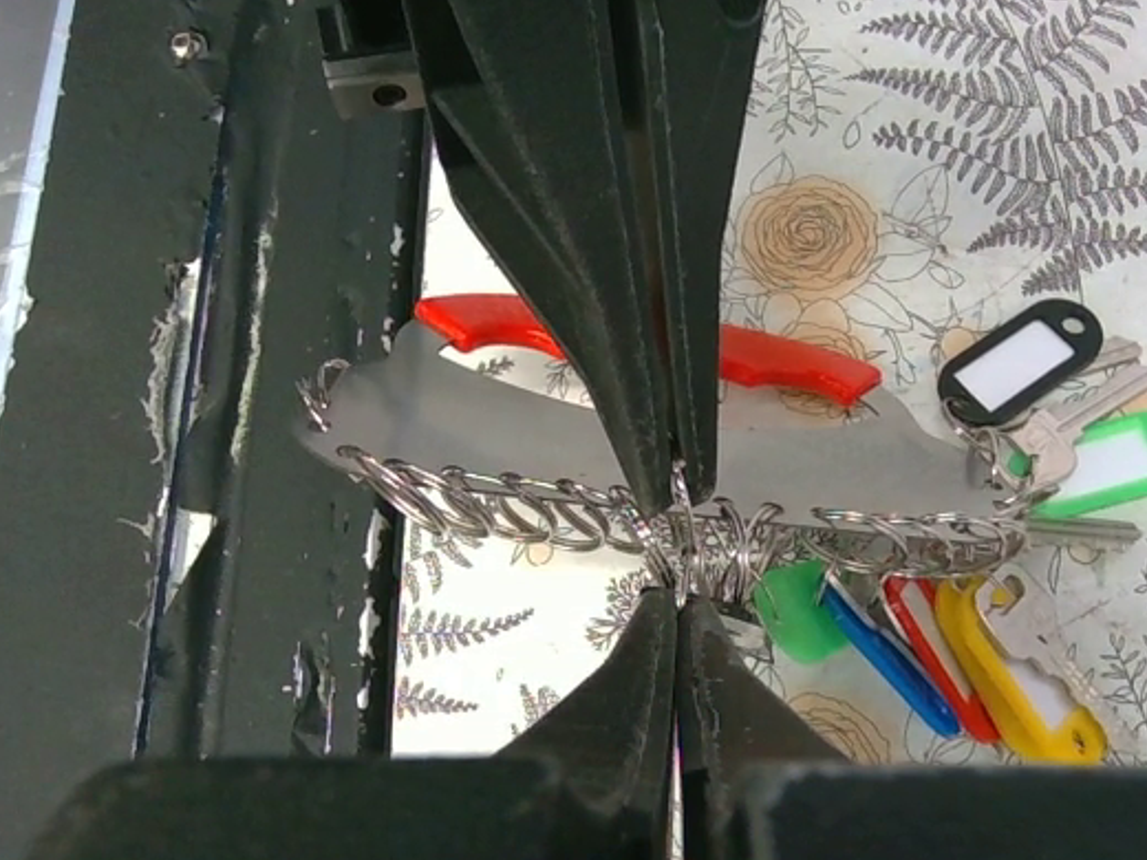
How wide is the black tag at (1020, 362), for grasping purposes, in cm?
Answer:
Around 2.2cm, I'd say.
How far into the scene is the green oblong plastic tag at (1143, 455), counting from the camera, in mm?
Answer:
It's 216mm away.
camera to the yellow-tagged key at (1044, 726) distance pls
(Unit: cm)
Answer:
It's roughly 20.1cm from the lens.
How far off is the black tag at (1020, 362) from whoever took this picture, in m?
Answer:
0.226m.
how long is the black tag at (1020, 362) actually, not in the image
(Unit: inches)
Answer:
I'd say 1.8in.
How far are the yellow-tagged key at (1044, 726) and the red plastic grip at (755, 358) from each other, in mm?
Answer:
113mm or so.
